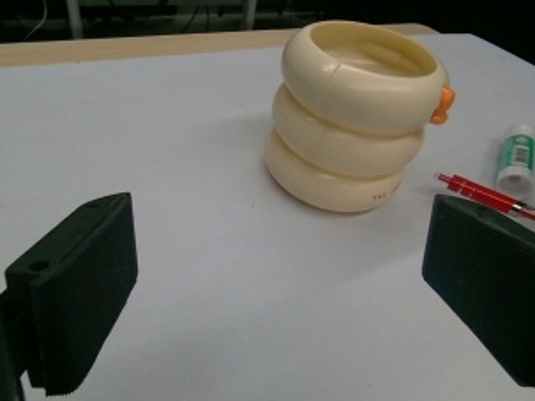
After a top-bottom mirror of this image, would the red pen at [470, 186] sit in the left or right half? -> Right.
Sliding the camera sideways to centre the pen holder at [364, 90], which way should it move, right or left? -> Right.
